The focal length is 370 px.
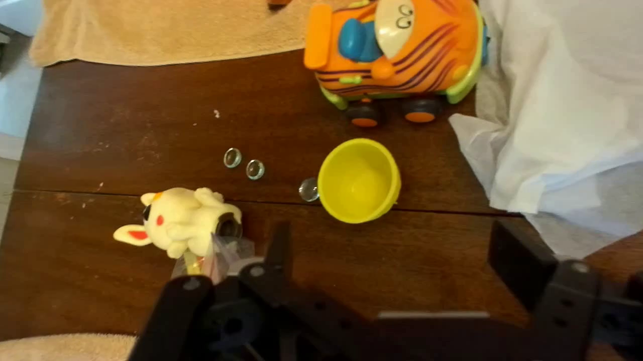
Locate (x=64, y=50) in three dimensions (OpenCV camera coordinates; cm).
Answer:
(-40.3, -20.7, 57.2)

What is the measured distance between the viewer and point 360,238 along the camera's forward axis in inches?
11.22

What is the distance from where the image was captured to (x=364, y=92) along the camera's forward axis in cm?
27.3

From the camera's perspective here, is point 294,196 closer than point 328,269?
No

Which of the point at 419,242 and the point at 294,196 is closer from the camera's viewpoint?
the point at 419,242

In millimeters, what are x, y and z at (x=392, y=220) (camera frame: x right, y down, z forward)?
(51, 28, 276)

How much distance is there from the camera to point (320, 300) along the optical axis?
93 millimetres

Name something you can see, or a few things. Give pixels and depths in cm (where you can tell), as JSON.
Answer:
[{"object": "clear glass bead", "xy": [309, 189]}, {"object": "cream rabbit toy", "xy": [185, 221], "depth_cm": 31.0}, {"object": "orange striped toy car", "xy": [402, 50], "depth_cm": 23.5}, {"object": "small yellow cup", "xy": [358, 180], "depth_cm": 29.1}]

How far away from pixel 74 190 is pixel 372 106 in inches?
17.04

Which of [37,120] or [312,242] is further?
[37,120]

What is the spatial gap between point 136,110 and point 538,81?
0.43 metres

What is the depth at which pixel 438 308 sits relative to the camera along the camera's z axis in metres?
0.25

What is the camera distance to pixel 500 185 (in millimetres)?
204

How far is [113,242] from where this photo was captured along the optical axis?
1.415 feet

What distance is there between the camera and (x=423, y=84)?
24.1 centimetres

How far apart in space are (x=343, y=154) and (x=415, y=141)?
5.5 cm

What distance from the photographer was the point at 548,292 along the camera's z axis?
9.6 centimetres

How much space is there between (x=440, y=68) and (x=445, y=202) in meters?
0.09
